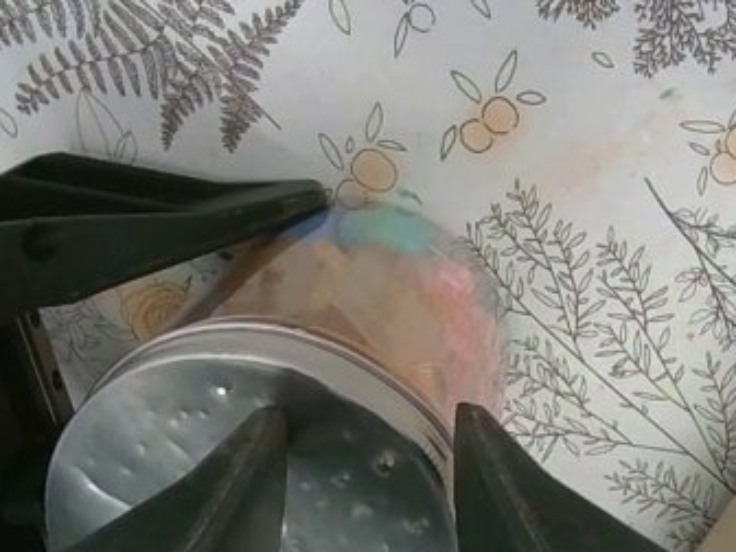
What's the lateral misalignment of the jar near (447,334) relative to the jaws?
0.7 in right
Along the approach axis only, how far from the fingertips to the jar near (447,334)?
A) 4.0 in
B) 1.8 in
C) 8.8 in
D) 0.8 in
B
